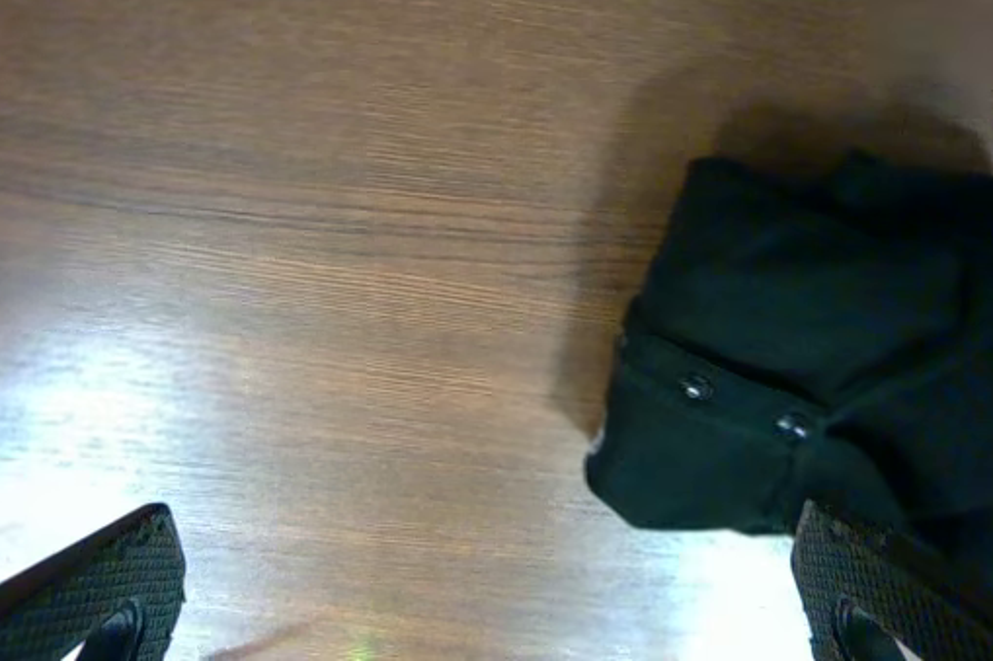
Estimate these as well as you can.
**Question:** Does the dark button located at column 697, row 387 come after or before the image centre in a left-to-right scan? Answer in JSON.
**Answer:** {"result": "after"}

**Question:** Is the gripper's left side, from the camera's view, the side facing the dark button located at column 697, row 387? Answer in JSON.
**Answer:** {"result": "no"}

